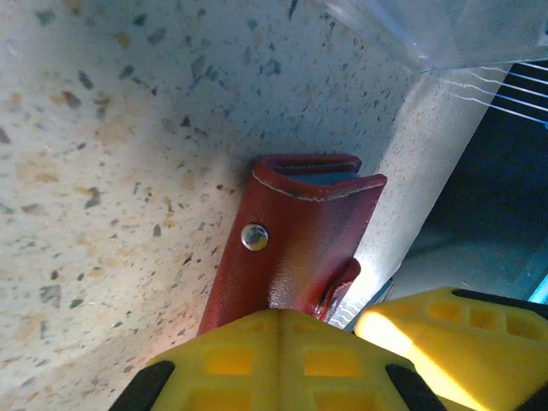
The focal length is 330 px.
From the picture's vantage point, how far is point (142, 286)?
7.2cm

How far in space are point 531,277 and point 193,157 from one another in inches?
26.29

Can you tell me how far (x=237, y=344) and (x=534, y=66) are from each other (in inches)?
25.68

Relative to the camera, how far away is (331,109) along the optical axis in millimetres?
102

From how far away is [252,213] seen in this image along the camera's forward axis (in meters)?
0.08

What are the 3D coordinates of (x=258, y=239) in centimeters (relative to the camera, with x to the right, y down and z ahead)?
(-0.4, 0.8, 7.9)

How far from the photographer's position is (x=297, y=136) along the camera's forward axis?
0.09m

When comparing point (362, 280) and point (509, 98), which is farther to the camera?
point (509, 98)

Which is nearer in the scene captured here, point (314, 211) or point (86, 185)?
point (86, 185)

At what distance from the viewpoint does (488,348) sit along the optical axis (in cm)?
10.3

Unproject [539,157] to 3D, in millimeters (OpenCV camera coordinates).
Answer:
(422, -75, 525)

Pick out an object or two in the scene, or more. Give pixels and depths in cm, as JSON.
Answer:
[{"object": "card holder", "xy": [295, 244], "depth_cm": 8.3}]

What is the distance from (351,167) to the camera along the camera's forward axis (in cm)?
12.0

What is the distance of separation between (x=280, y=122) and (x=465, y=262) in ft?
2.06

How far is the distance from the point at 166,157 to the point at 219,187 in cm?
1.9

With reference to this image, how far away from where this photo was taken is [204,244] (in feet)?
0.27

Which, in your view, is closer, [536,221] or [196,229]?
[196,229]

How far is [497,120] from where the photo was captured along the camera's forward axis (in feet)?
1.79
